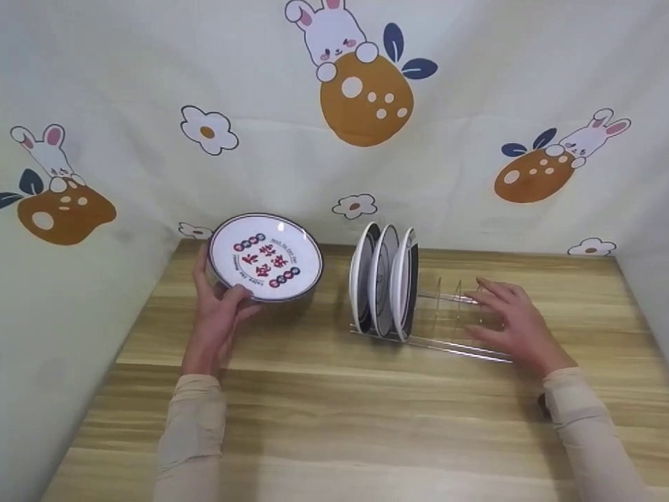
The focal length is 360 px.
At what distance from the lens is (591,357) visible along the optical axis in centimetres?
61.7

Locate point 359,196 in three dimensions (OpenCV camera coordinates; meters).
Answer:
(0.047, -0.102, 0.677)

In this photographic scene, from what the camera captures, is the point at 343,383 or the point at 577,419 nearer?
the point at 577,419

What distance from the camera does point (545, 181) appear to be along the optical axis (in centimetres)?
60.2

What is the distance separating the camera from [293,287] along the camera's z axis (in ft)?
2.09

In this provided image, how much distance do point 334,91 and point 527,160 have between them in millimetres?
335

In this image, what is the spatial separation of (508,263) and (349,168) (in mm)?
433

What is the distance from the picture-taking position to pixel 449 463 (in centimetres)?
53.2

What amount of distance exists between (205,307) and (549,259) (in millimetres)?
708

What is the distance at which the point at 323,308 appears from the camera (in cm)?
73.7

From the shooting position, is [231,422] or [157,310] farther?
[157,310]

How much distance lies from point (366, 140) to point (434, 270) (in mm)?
363

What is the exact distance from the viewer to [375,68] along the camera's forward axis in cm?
45.1

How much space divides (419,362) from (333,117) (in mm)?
438

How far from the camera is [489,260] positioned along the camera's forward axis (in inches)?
31.12

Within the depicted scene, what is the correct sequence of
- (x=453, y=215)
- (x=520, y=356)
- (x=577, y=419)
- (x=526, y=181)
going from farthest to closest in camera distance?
1. (x=453, y=215)
2. (x=526, y=181)
3. (x=520, y=356)
4. (x=577, y=419)

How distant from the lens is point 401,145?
0.55m

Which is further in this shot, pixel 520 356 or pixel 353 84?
pixel 520 356

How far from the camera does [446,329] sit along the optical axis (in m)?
0.67

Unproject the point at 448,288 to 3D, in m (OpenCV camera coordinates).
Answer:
(0.239, 0.078, 0.741)

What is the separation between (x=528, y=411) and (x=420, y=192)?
414 mm

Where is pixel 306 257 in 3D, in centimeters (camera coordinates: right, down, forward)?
(-5.1, 1.3, 68.6)

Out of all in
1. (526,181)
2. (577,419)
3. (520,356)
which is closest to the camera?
(577,419)
